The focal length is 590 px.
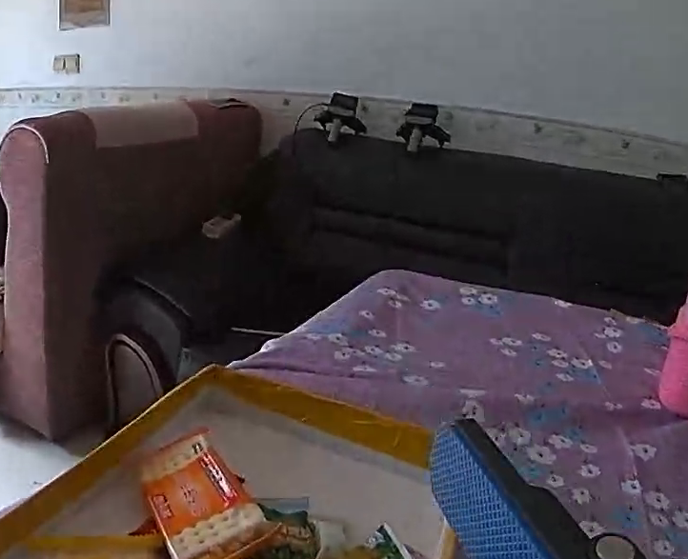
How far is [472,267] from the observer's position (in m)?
1.634

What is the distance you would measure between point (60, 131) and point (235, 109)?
30.24 inches

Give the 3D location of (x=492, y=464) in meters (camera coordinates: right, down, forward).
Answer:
(0.028, 0.033, 0.101)

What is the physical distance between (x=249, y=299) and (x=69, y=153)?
63.0 cm

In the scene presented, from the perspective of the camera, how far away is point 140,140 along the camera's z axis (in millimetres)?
1456

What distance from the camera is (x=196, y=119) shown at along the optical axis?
169.7cm

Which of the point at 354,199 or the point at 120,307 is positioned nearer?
the point at 120,307

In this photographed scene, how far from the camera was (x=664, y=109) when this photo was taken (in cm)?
159.9

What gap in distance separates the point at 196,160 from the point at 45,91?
1294 millimetres

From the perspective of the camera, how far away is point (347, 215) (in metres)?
1.750

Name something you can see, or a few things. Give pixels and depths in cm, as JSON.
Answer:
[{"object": "shallow yellow tray", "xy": [39, 534], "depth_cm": 29.2}, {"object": "orange cracker pack", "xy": [200, 492], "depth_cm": 33.3}]

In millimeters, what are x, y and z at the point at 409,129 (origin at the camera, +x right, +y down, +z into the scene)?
(214, -454, 1770)

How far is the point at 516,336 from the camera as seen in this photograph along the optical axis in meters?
0.734

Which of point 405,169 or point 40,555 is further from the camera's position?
point 405,169

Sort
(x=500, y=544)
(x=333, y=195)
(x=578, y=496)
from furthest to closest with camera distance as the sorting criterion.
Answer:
1. (x=333, y=195)
2. (x=578, y=496)
3. (x=500, y=544)

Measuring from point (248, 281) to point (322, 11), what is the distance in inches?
38.56

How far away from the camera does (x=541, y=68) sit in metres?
1.705

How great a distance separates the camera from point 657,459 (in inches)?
18.77
